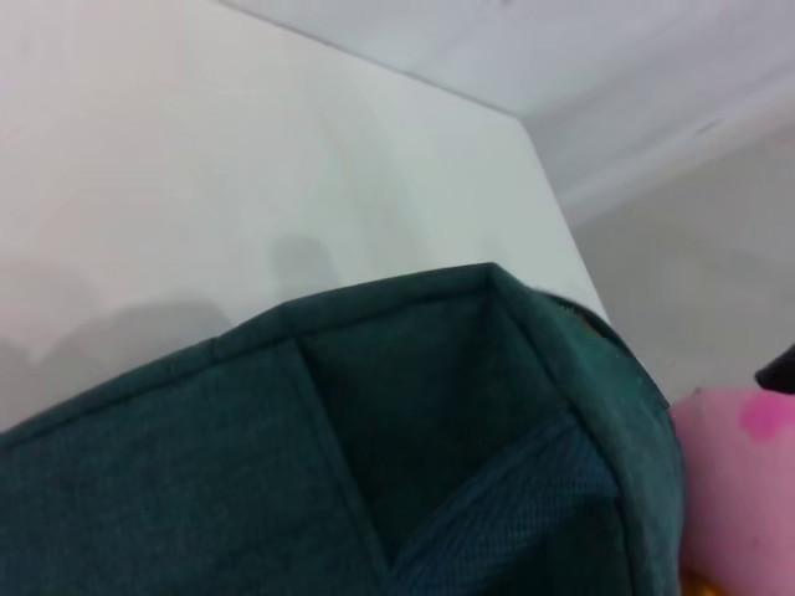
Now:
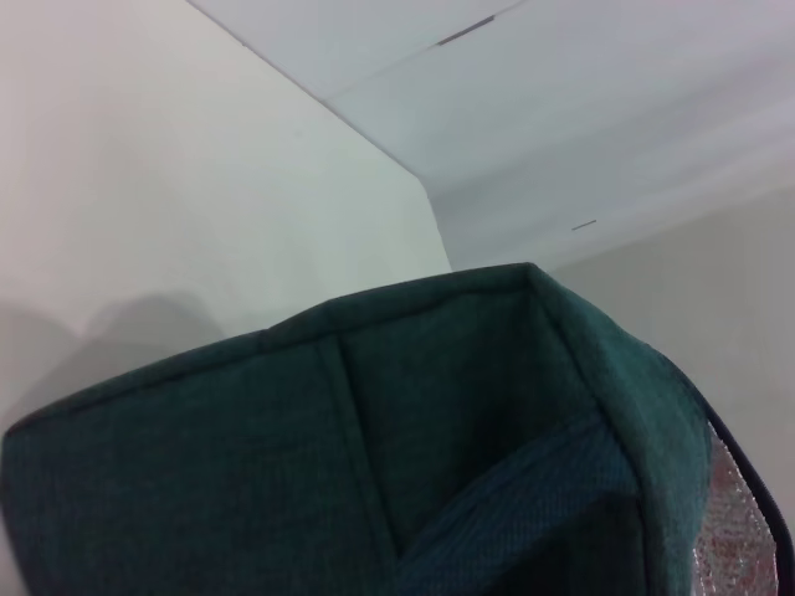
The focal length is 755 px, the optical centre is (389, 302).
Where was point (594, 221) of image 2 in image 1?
[721, 118]
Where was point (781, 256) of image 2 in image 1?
out of view
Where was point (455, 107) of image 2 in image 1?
[536, 49]
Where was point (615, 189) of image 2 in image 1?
[736, 85]
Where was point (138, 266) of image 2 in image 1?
[251, 267]
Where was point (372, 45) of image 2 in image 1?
[440, 18]
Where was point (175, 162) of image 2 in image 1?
[273, 171]
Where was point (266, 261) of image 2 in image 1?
[360, 237]
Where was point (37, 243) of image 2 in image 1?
[174, 267]
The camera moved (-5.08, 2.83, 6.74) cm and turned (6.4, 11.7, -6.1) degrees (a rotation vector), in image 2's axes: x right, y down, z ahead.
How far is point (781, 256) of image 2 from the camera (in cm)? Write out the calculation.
In image 1: out of view, so can't triangulate
Depth ≈ 152.8 cm
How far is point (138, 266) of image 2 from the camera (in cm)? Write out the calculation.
In image 1: (251, 267)
Lens distortion: small
With the camera's turn undone = (251, 267) rotated by (-6.4, -11.7, 6.1) degrees = (84, 328)
Shift in y = 328 - 266 = 62 px
Pixels from centre = 328 - 302 = 26 px
Depth = (focal length × move down - pixels from centre × move ahead) / shift = (755 × 2.83 - 26 × 6.74) / 62 = (2136.65 - 175.24) / 62 = 1961.41 / 62 = 31.6 cm
